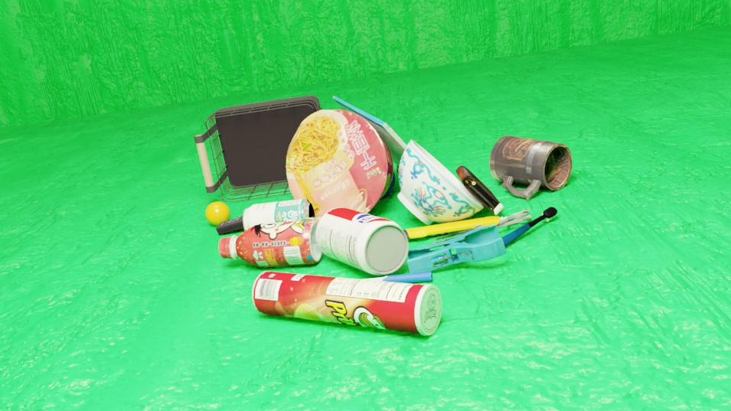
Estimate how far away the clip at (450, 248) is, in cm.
85.1
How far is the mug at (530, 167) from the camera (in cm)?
112.7
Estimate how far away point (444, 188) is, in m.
0.99
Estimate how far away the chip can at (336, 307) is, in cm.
76.2
